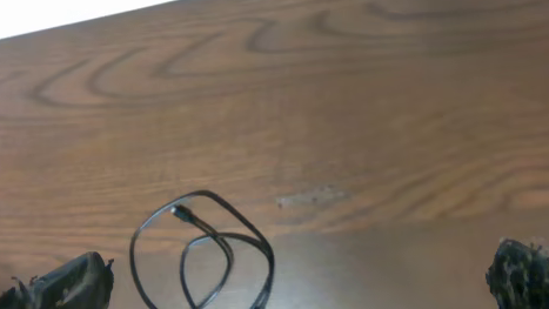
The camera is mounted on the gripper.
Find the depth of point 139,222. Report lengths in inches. 20.0
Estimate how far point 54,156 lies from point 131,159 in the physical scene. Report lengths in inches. 4.7
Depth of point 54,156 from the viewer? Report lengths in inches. 21.6
